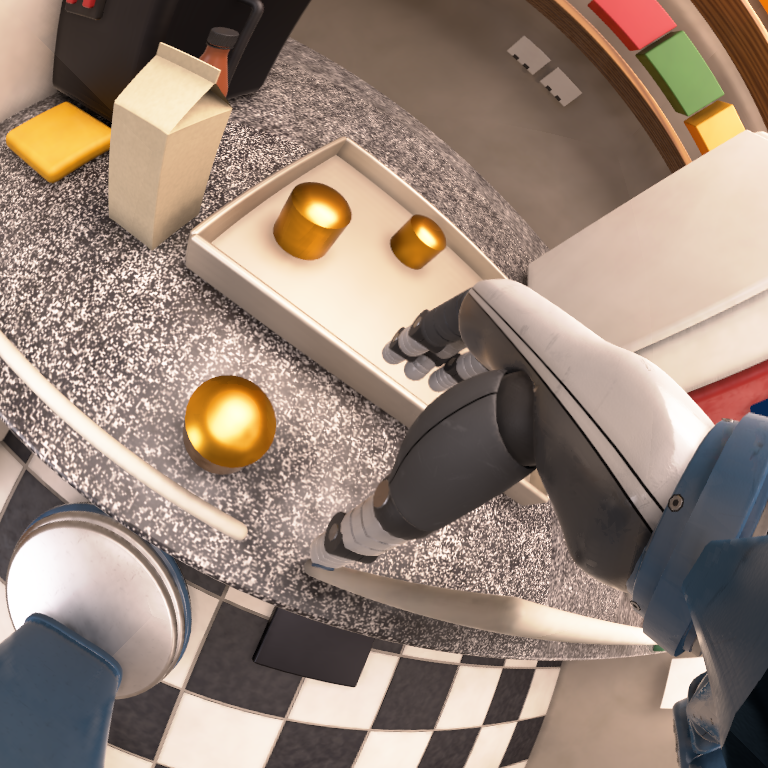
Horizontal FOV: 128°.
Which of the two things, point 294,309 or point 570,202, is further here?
point 570,202

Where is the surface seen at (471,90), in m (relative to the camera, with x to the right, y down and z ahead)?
(0.409, -1.371, 1.153)

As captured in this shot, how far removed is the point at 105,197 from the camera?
11.54 inches

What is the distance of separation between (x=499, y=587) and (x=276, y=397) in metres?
0.434

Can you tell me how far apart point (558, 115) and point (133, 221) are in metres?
1.721

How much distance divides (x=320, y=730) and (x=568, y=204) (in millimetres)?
2708

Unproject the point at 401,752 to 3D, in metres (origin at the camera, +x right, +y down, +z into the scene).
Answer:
(0.085, 1.796, 0.973)

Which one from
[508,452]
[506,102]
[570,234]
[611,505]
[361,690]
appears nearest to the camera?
[611,505]

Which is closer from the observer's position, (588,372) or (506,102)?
(588,372)

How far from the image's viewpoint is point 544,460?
8.6 cm

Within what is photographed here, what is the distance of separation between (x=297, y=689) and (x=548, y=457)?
1495 millimetres

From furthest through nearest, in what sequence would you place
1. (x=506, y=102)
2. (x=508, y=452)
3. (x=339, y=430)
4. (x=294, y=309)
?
1. (x=506, y=102)
2. (x=339, y=430)
3. (x=294, y=309)
4. (x=508, y=452)

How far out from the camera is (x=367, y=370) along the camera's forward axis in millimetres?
377

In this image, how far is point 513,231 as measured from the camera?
95.5cm

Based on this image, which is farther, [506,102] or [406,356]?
[506,102]

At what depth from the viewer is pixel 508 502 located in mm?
521

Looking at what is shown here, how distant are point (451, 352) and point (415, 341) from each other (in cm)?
4.2

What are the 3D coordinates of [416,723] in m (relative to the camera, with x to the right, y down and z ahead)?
(0.159, 1.659, 1.085)

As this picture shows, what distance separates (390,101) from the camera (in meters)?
0.866

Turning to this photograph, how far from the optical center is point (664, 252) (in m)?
0.434

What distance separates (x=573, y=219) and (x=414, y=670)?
2.388m

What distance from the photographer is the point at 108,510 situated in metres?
0.225

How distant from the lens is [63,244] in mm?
250
